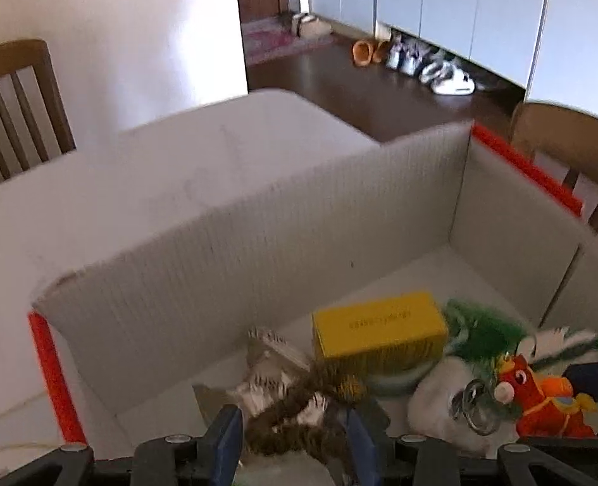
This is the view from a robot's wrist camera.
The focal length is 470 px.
distance camera to the yellow block seen at [379, 331] (cm) = 24.5
the brown fuzzy toy seen at [294, 429] depth beyond pixel [402, 446] (cm) = 9.2
pixel [180, 259] depth from viewpoint (cm) = 22.9
depth margin pixel [111, 37] over pixel [589, 174] (cm) = 54.9
lens-to-pixel [395, 100] distance (cm) = 212.0
